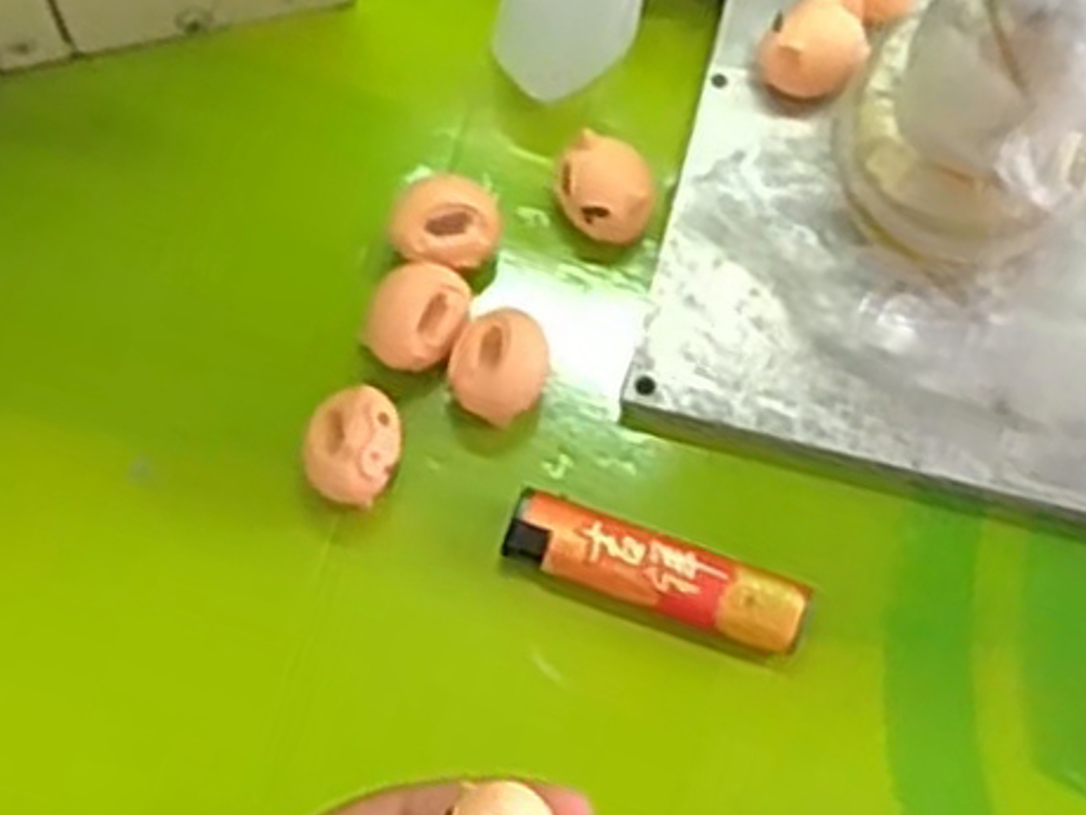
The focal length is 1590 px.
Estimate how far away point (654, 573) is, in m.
0.416
